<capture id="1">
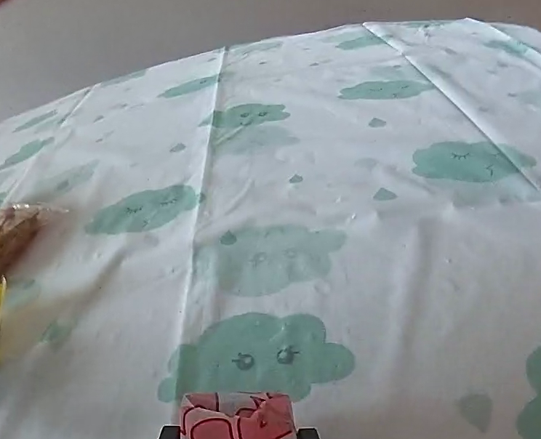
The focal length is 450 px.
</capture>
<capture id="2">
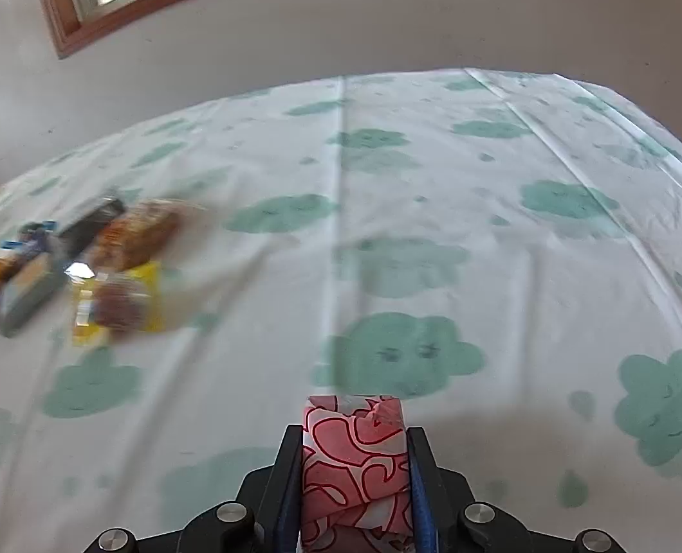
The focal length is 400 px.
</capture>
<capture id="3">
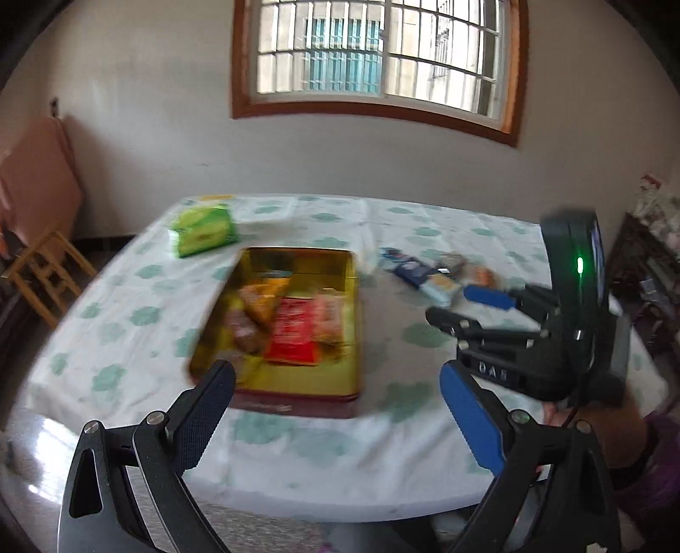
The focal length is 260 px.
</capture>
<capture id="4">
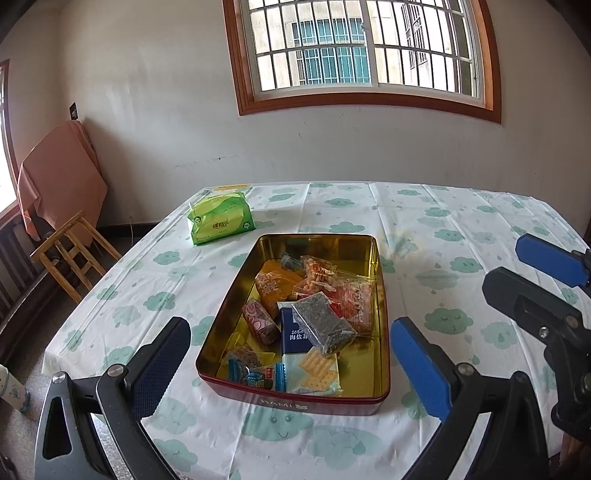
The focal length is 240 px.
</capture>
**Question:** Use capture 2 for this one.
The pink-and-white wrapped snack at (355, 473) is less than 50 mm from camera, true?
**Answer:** nope

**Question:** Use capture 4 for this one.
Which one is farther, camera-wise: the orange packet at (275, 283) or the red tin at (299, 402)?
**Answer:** the orange packet

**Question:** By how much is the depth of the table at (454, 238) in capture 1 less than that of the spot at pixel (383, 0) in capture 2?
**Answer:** 728 mm

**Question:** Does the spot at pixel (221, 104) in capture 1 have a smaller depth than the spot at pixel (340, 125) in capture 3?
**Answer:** yep

